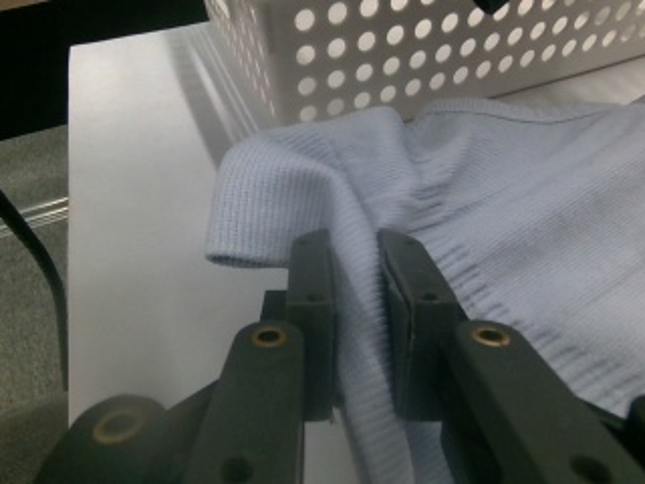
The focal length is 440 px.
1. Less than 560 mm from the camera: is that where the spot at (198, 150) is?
Yes
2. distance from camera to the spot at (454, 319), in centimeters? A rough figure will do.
8 cm from the camera.
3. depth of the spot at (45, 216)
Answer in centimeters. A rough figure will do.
It's 127 cm away.
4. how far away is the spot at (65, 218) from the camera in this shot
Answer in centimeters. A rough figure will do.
It's 126 cm away.
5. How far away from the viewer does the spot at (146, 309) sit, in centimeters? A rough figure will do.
Roughly 18 cm from the viewpoint.
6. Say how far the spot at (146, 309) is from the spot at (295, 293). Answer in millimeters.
approx 121 mm
